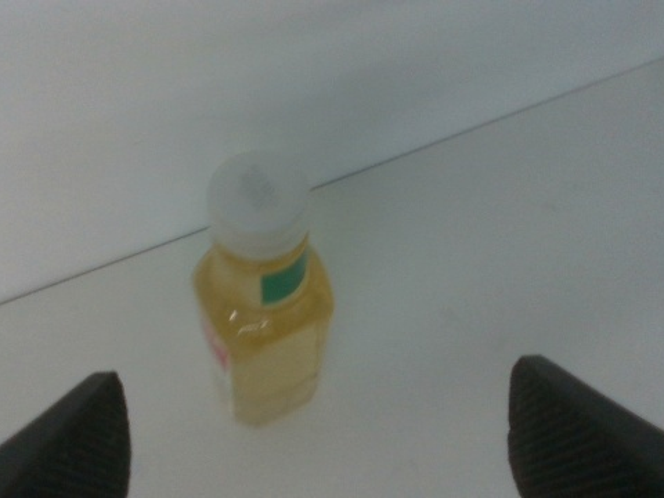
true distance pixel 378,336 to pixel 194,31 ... 23.7 cm
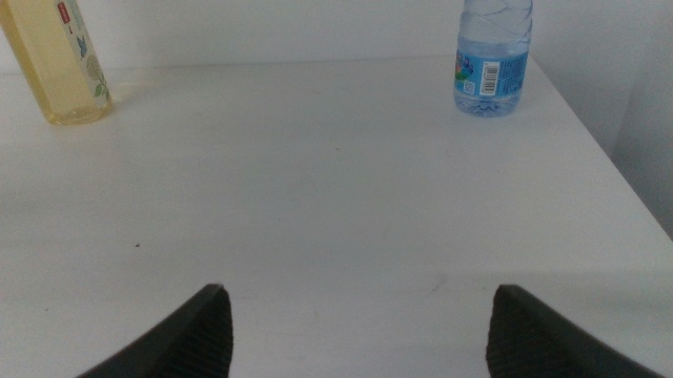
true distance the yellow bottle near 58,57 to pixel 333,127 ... 27.7 cm
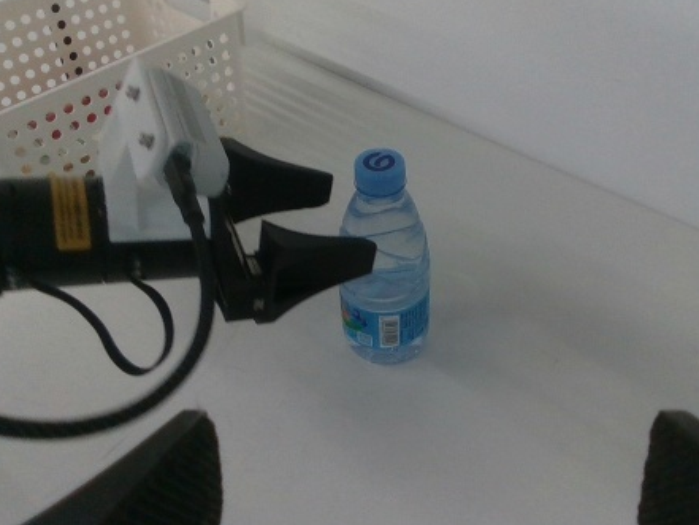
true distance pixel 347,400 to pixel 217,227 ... 18.9 cm
